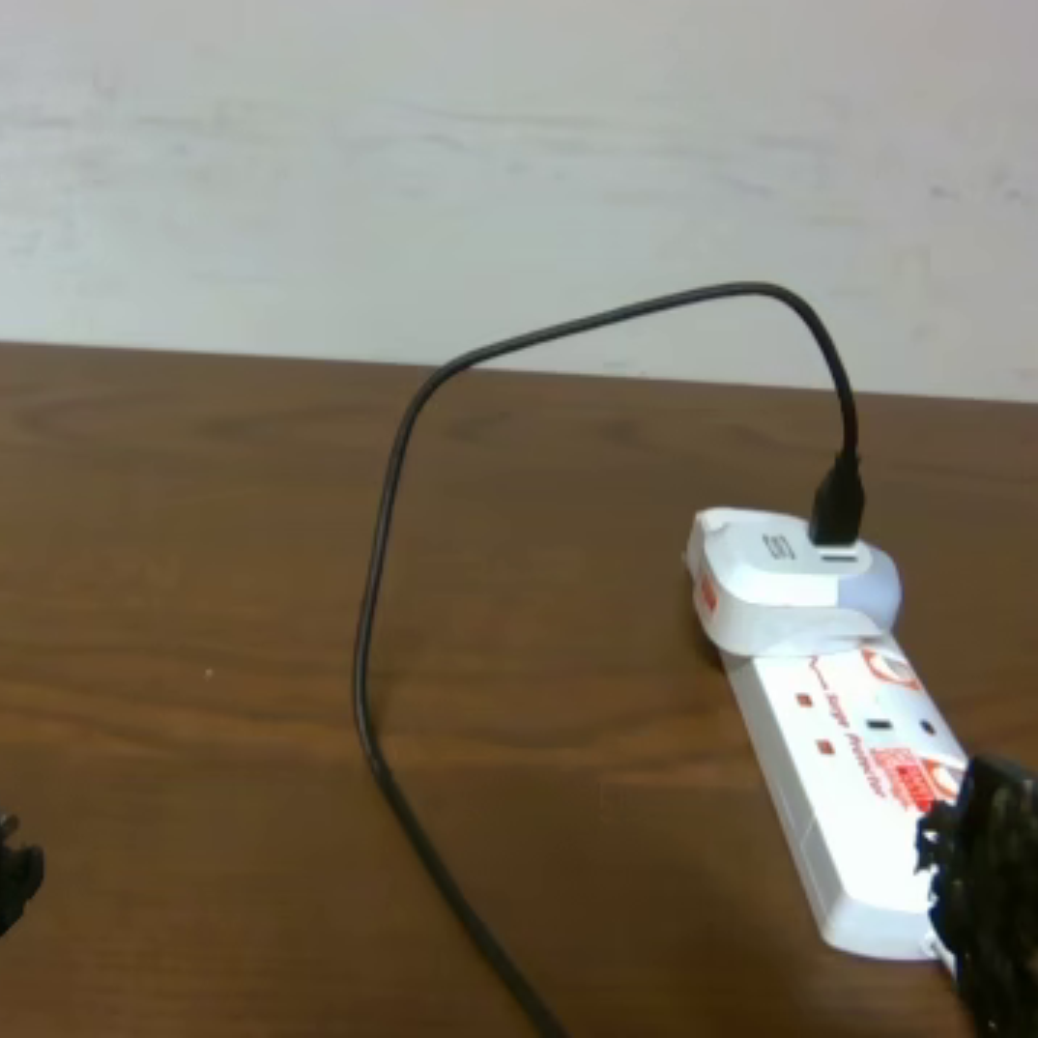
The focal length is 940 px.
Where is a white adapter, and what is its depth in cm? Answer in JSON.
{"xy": [859, 752], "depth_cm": 29.9}
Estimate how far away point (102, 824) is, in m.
0.289
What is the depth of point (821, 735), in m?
0.308
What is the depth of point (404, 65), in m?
0.528
